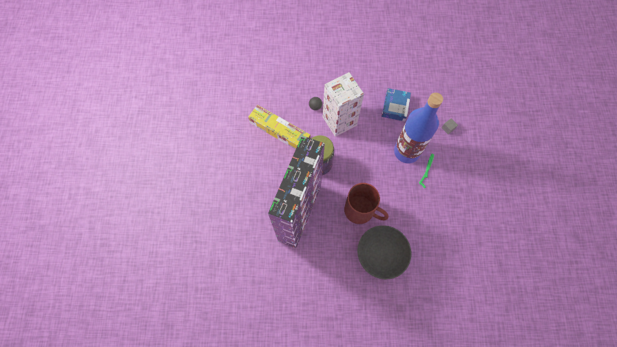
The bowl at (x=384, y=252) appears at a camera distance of 3.7 ft.
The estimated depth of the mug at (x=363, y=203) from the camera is 3.9 ft.
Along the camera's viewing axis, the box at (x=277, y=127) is 4.0 ft out.
